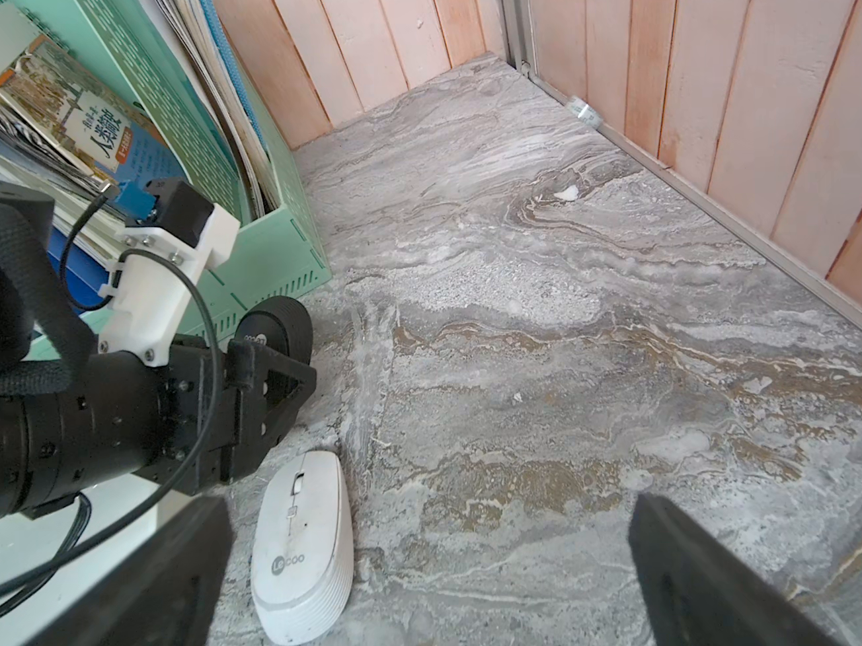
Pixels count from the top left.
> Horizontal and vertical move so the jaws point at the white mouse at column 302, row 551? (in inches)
left: 3.1 inches; down: 6.5 inches
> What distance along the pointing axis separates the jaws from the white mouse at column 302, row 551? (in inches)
around 3.9 inches
